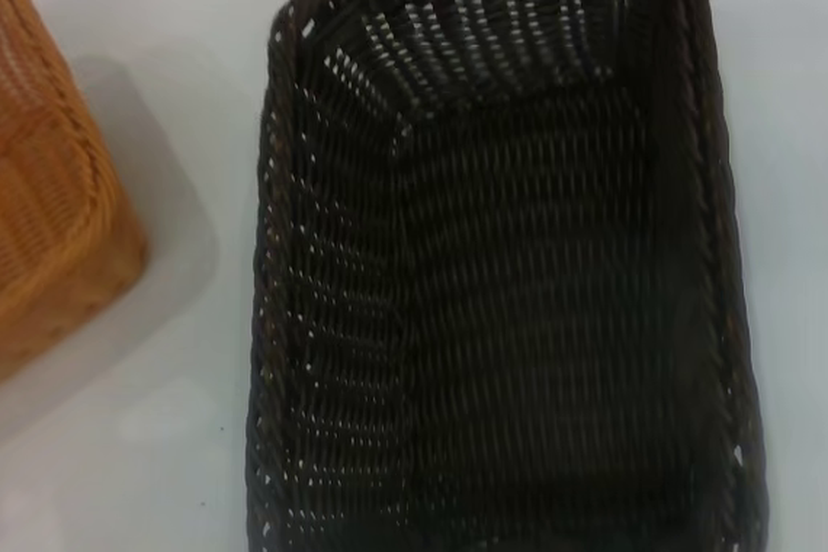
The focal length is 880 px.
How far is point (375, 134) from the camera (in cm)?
45.2
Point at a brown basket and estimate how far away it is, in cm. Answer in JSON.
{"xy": [73, 243], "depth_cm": 40.2}
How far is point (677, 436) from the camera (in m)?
0.384
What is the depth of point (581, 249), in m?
0.419
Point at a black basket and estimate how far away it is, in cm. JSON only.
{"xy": [501, 371], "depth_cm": 41.2}
